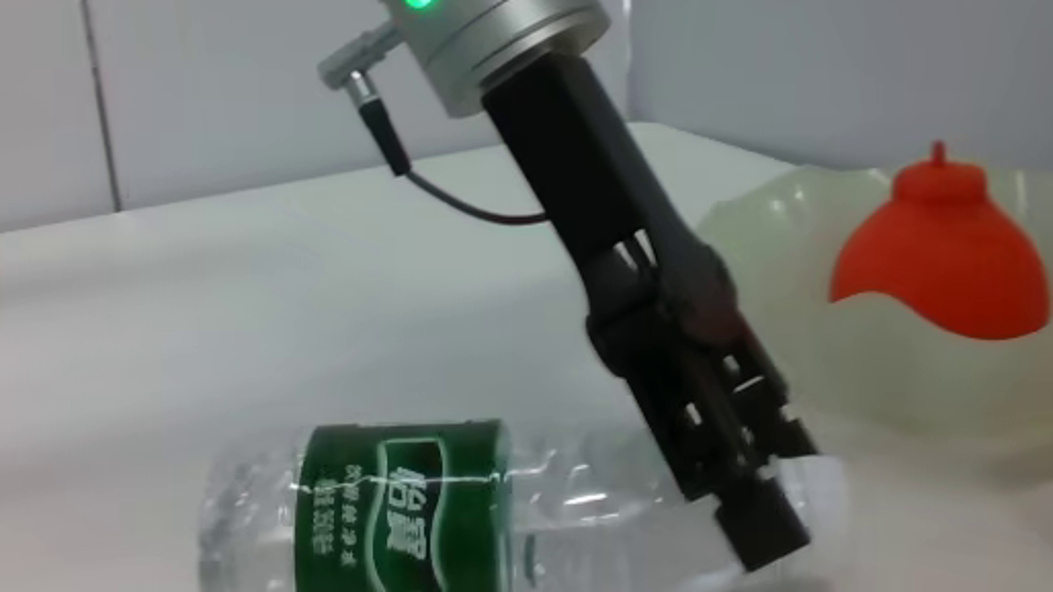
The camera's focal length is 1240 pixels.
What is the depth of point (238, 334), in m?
0.621
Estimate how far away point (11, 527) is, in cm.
44.9
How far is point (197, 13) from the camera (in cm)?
86.0
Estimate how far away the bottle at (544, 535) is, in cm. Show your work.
Real size ≈ 17.7 cm
Opposite edges: (201, 544), (844, 528)
Apparent size = √((844 - 201)² + (544 - 528)²) = 643 px
Depth = focal length × real size / apparent size = 1240 × 17.7 / 643 = 34.1 cm
